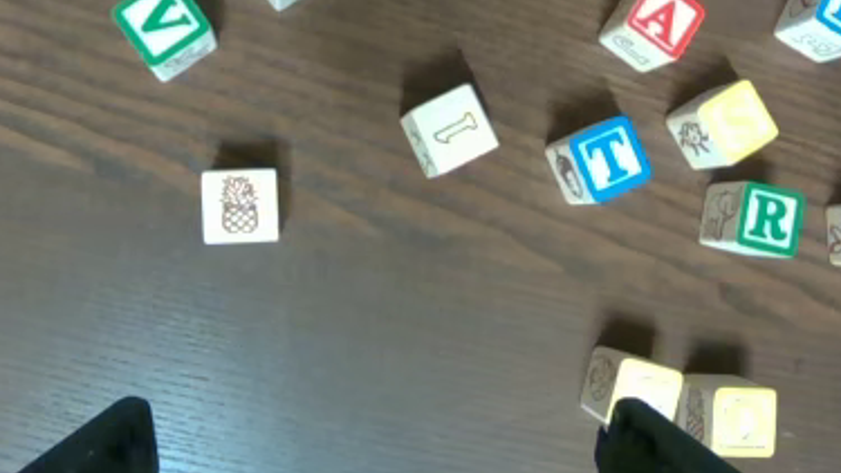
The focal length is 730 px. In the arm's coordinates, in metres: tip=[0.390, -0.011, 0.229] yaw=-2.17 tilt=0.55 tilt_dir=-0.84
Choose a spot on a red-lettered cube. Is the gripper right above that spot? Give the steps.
Red-lettered cube: pixel (660, 16)
Spot straight below the gripper: (295, 300)
Error right in the picture ≈ 0.159 m
Error up in the picture ≈ 0.128 m
Picture right, in the arm's axes = (cos(yaw), sin(yaw)) = (cos(-2.17), sin(-2.17)) = (-0.564, -0.826)
Picture up, in the arm's axes = (-sin(yaw), cos(yaw)) = (0.826, -0.564)
Move = error right · picture right + error up · picture up = 0.159 · (-0.564, -0.826) + 0.128 · (0.826, -0.564) = (0.016, -0.204) m
Target = tip + move = (0.390, -0.011) + (0.016, -0.204) = (0.406, -0.215) m
Length of the move = √(0.016² + (-0.204)²) = 0.205 m
Lined up (within 0.02 m)? 0.205 ≥ 0.02, so no
